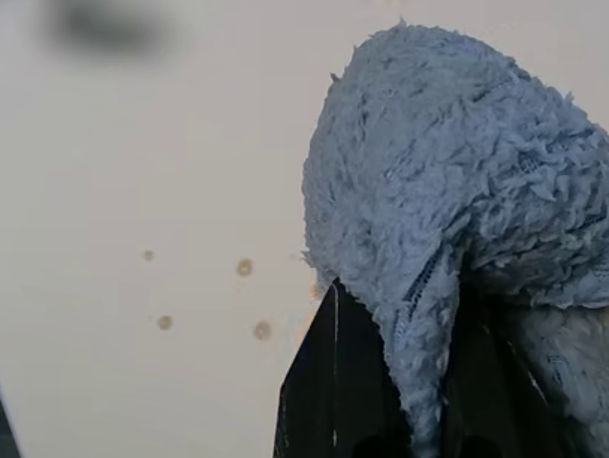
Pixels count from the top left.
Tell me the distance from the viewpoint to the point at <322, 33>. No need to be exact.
0.18 meters.
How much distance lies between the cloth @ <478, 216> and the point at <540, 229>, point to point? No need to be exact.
0.01 meters.
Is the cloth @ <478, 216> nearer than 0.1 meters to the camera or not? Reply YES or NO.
YES.
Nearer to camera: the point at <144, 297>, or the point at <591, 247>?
The point at <591, 247>.
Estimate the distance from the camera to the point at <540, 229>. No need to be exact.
0.09 meters.
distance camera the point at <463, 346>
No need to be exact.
0.09 meters.
